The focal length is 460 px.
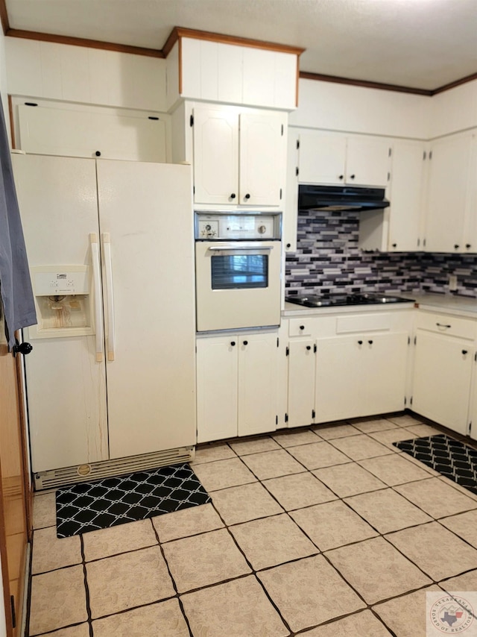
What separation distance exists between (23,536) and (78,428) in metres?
0.73

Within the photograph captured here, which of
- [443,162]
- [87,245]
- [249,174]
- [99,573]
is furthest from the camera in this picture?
[443,162]

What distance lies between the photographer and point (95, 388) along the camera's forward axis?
8.42ft

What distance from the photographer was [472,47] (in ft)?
9.36

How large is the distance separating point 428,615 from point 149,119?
2.97 metres

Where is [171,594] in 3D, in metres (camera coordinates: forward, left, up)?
(1.81, 0.26, -1.08)

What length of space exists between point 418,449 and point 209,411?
55.5 inches

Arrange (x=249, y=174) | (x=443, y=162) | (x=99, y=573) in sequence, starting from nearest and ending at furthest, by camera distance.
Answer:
(x=99, y=573)
(x=249, y=174)
(x=443, y=162)

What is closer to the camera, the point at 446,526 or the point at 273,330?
the point at 446,526

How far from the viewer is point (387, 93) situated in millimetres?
3490

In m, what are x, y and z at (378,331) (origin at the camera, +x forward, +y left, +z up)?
(3.47, -1.06, -0.10)

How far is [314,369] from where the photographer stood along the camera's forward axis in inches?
130

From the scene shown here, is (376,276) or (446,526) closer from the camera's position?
(446,526)

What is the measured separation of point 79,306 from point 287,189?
66.0 inches

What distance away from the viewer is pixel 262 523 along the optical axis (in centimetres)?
226

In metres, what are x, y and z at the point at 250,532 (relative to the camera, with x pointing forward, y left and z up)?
(2.18, -0.06, -1.01)

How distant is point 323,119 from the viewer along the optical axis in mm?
3305

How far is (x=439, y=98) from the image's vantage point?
11.8 ft

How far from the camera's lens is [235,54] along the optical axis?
275 cm

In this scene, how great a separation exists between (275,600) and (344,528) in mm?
579

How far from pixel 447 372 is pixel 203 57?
8.56 feet

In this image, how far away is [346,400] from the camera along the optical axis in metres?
3.43

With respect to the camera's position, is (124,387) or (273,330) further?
(273,330)
